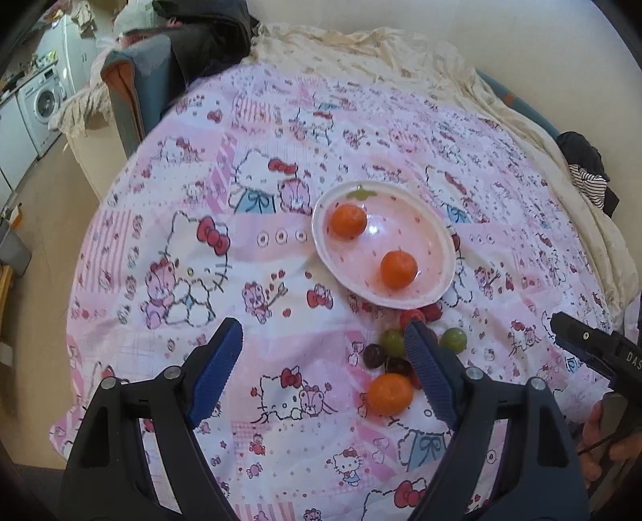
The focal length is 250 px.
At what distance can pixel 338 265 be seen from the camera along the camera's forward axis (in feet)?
0.93

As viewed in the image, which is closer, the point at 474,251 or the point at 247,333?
the point at 247,333

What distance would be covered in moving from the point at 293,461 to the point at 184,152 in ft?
1.28

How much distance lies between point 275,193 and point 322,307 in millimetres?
159

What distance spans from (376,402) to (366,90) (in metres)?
0.78

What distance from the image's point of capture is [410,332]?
10.8cm

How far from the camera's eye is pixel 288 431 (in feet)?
0.58

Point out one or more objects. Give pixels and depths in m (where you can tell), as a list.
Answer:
- pink plate [441, 236]: 0.325 m
- washing machine [41, 100]
- red fruits [413, 316]

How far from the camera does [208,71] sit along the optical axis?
63.0cm

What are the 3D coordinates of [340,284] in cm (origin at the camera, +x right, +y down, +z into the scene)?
(2.0, 3.0, 26.6)

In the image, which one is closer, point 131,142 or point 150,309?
point 150,309

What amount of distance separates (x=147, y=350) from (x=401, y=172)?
17.38 inches

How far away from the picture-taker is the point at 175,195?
9.97 inches

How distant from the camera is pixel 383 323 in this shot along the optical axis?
262 mm

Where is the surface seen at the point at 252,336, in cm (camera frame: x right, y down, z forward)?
(-6.4, 7.3, 21.1)

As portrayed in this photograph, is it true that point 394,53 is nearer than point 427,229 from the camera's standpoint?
No

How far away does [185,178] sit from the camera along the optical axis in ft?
0.88

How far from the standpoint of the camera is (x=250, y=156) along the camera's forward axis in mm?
340
